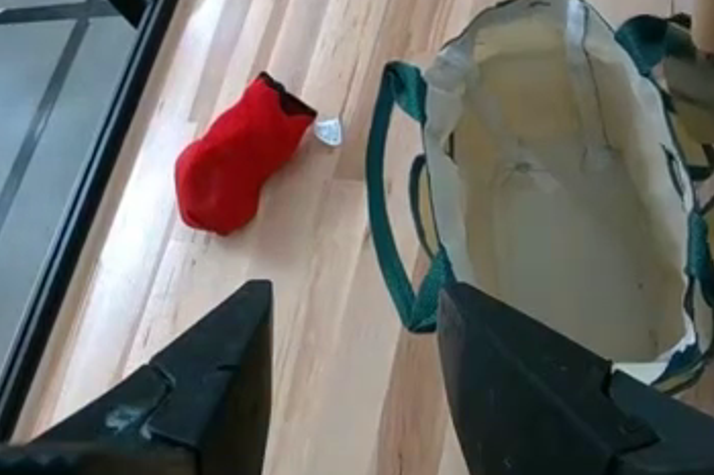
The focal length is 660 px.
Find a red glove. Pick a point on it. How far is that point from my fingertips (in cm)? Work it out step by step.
Where the fingertips would meet: pixel (355, 322), depth: about 11.0 cm
Red glove: pixel (233, 160), depth: about 51.3 cm
Forward = object depth - fingertip depth = 51.3 - 11.0 = 40.3 cm
Right of the fingertips: about -5.7 cm
Down from the fingertips: about -5.6 cm
Distance = sqrt(forward^2 + right^2 + down^2) = sqrt(40.3^2 + (-5.7)^2 + (-5.6)^2) = 41.1 cm
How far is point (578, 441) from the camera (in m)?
0.063
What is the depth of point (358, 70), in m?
0.563
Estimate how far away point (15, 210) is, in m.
1.994
